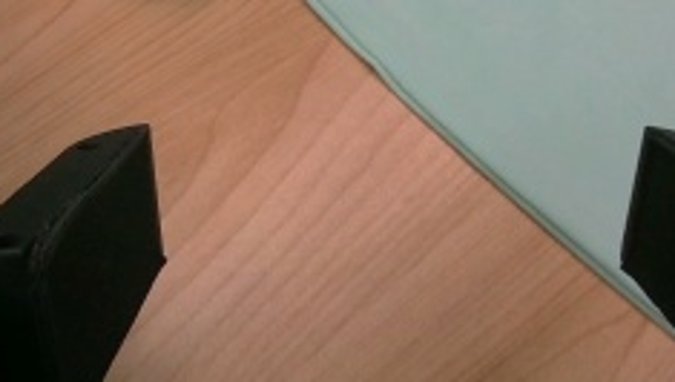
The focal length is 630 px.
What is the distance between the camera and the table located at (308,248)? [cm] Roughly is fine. 18cm
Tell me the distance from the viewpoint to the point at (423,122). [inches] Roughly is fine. 8in
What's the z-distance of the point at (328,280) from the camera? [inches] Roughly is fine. 7in
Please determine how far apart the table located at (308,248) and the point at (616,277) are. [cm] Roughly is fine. 8cm
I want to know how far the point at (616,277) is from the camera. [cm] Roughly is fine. 16cm
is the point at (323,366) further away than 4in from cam Yes
